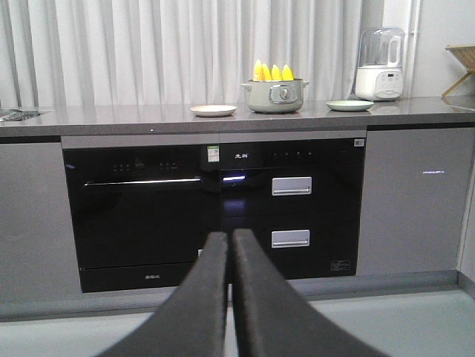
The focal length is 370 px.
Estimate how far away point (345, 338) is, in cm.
6.4
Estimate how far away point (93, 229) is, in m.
1.468
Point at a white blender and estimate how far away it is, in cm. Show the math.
Location: (381, 65)
Edges: (357, 63), (403, 64)
Span in the image = √((403 − 357)² + (64 − 63)²) = 46 px
Actual span ≈ 23.2 cm
Depth = focal length × actual span / span in the image = 370 × 23.2 / 46 = 186.6 cm
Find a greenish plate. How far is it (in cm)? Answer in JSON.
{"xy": [350, 106], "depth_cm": 154.8}
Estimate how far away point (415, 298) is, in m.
1.689
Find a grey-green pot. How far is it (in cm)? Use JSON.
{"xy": [274, 96], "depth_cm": 148.6}
